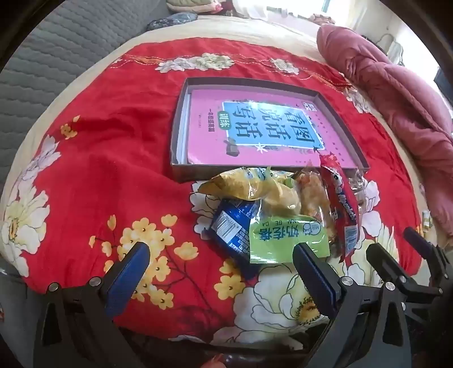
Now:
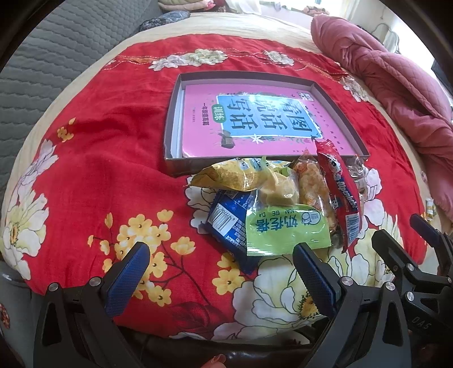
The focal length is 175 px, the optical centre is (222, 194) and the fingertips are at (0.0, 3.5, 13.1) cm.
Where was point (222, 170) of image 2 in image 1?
[230, 179]
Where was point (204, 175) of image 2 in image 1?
[211, 183]
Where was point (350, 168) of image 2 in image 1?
[351, 180]
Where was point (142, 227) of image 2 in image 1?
[146, 230]
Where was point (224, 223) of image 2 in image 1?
[228, 230]
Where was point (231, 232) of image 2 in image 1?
[234, 240]
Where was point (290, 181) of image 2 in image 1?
[293, 192]
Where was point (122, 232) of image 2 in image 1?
[125, 235]
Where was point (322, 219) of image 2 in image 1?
[322, 230]
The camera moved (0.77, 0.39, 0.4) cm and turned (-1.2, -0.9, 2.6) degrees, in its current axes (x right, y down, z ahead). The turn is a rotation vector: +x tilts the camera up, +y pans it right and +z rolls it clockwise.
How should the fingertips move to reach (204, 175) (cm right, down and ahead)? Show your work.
Match in image 1: (211, 183)
Lens distortion: small
With the camera's turn undone = (211, 183) rotated by (1.2, 0.9, -2.6) degrees = (213, 180)
Disparity in x = 213 - 204 = 9 px, too small to triangulate
Estimated depth ~ 14.2 cm
Right of the camera = (x - centre x) * depth / focal length = (204 - 222) * 14.2 / 175 = -1.5 cm
Down from the camera = (y - centre y) * depth / focal length = (175 - 194) * 14.2 / 175 = -1.5 cm
Offset = (right, down, depth) - fingertips = (-1.5, -1.5, 14.2) - (0.0, 3.5, 13.1) = (-1.5, -5.0, 1.1) cm
Between the fingers? no
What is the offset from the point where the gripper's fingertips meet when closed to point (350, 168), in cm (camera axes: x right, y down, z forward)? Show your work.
Match in image 1: (351, 180)
Lens distortion: too large to triangulate
Estimated depth ~ 18.7 cm
Right of the camera ~ 17.2 cm
Down from the camera ~ -3.4 cm
Offset = (right, down, depth) - fingertips = (17.2, -3.4, 18.7) - (0.0, 3.5, 13.1) = (17.2, -6.9, 5.6) cm
Between the fingers? no
